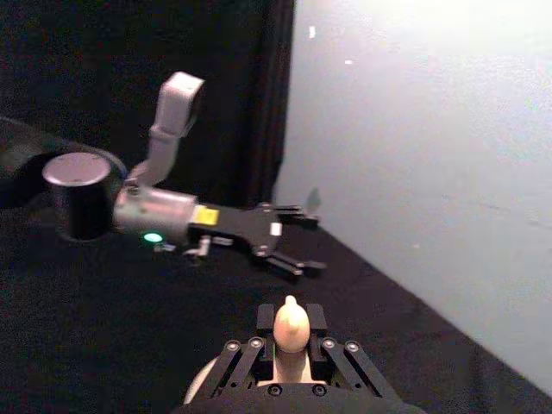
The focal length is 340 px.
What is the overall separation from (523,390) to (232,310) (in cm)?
34.4

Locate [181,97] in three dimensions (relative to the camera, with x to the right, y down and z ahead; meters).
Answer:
(-0.073, -0.087, 0.267)

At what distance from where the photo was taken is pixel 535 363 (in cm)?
39.7

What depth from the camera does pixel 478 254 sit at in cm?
45.9

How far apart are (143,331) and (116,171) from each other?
0.604 ft

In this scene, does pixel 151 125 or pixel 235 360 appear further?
pixel 151 125

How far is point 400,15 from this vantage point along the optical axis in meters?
0.578

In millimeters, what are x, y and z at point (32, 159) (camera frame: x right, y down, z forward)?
(-252, -49, 351)

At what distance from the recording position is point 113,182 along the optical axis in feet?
1.151

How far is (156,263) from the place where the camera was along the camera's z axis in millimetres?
537

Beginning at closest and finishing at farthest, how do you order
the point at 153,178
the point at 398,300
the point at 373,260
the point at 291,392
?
the point at 291,392 → the point at 153,178 → the point at 398,300 → the point at 373,260

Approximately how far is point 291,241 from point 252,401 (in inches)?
24.21

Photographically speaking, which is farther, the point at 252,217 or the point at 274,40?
the point at 274,40

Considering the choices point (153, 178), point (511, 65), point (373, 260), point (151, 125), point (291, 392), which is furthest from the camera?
point (151, 125)

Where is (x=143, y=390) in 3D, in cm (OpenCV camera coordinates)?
(-12.1, 17.0, 31.3)

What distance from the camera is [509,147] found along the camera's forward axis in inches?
16.53

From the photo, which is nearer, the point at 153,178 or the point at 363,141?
the point at 153,178

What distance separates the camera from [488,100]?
1.451 ft

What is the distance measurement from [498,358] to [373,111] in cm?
44.3

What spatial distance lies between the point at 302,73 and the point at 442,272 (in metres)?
0.612

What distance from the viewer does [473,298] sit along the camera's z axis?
46.6cm

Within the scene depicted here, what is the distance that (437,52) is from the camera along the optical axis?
51.1 cm

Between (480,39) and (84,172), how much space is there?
0.517 metres
